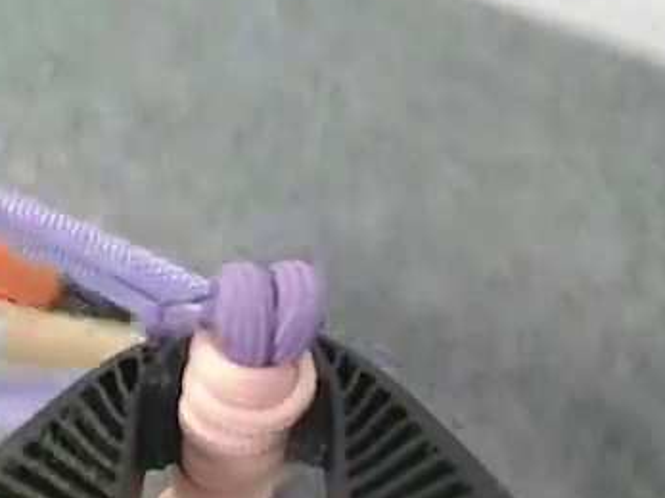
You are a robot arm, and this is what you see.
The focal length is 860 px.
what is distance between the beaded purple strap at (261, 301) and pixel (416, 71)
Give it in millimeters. I get 324 mm.
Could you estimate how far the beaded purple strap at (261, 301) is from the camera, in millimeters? The beaded purple strap at (261, 301) sits about 117 mm away.
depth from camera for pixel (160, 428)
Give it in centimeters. About 11.9 cm from the camera.
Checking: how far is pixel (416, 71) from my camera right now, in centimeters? Roughly 42.3 cm.
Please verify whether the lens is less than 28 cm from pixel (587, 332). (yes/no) No
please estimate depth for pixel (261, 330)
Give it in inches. I'd estimate 4.6 in.
